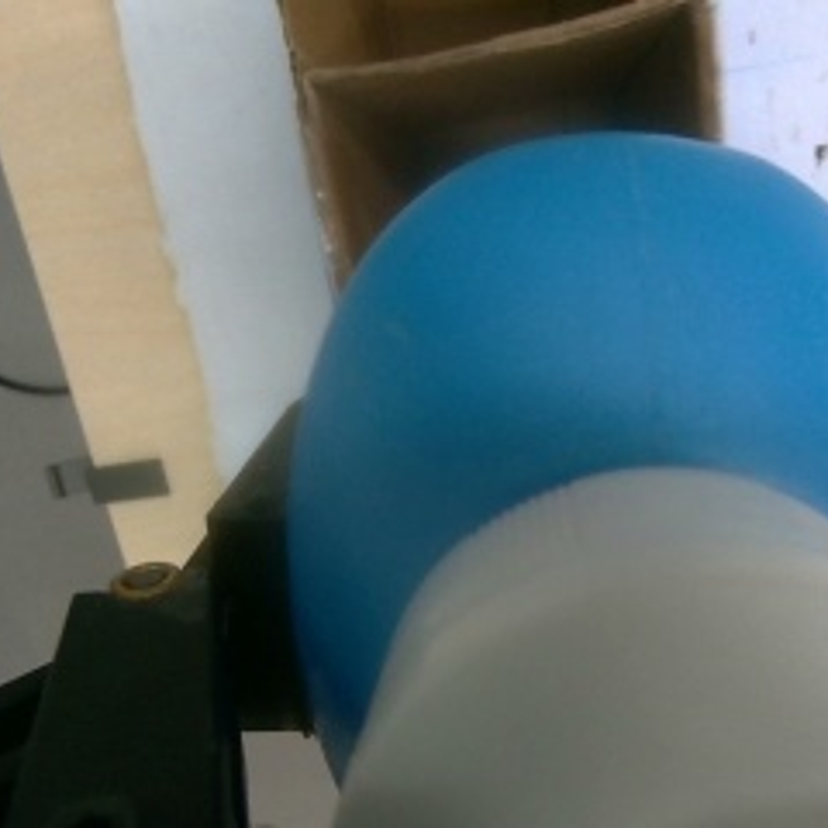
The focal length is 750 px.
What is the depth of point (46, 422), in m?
1.098
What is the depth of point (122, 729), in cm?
6.5
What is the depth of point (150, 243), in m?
0.372
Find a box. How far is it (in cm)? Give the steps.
Position in the image: (436, 77)
Edge pixels: (308, 145), (713, 73)
Apparent size = sqrt((713 - 308)^2 + (145 - 73)^2) = 411 px
Real size: about 9.8 cm
Distance = focal length * real size / apparent size = 750 * 9.8 / 411 = 17.9 cm
